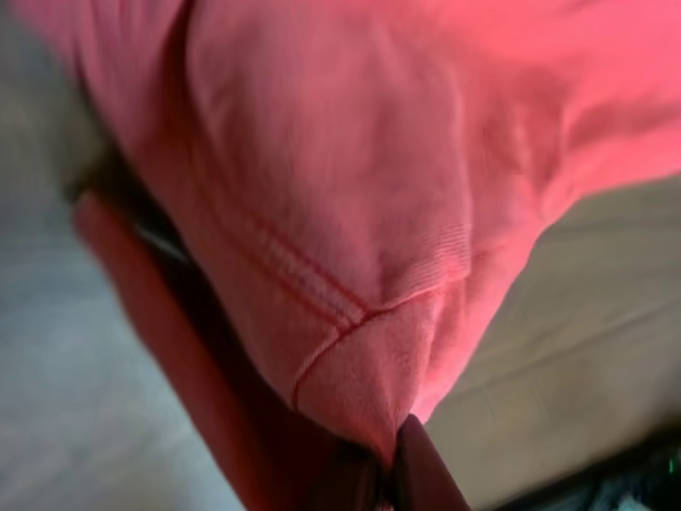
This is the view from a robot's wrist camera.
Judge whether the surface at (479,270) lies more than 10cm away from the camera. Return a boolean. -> True
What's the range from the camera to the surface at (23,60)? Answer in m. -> The estimated depth of the surface at (23,60) from the camera is 0.170m.
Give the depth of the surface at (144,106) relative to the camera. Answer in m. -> From the viewpoint of this photo, the surface at (144,106) is 0.188m away.
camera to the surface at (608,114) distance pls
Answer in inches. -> The depth of the surface at (608,114) is 11.3in.
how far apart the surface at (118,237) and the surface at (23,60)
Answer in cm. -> In the real scene, the surface at (118,237) and the surface at (23,60) are separated by 6.5cm, point to point.
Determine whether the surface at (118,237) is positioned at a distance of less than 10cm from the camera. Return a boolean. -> False
